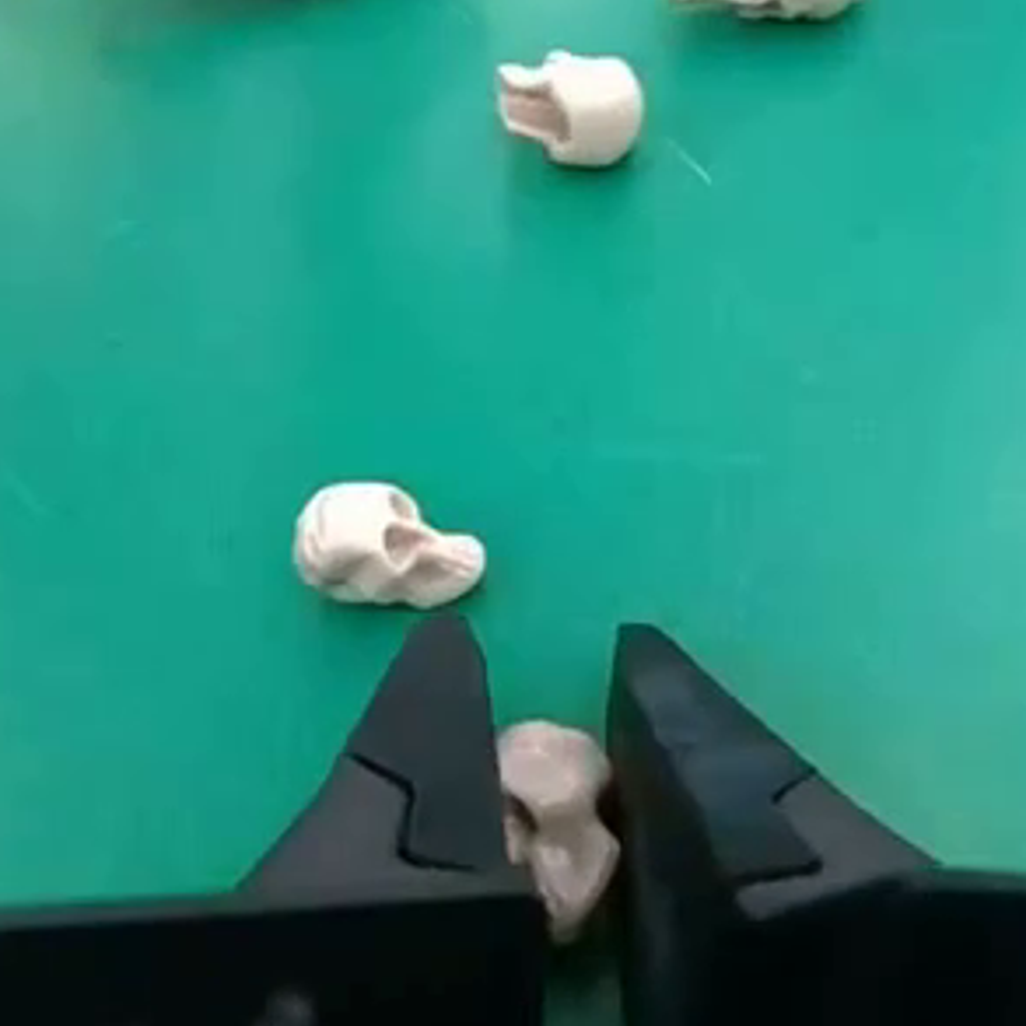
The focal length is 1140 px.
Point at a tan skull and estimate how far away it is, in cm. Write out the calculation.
Pixel: (558, 821)
Edges: (546, 721), (574, 936)
Apparent span = √((574 − 546)² + (936 − 721)²) = 217 px
True span ≈ 1.8 cm
Depth = focal length × true span ÷ apparent span = 1140 × 1.8 ÷ 217 = 9.5 cm
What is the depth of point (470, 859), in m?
0.07
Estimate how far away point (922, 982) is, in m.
0.04
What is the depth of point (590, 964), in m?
0.09
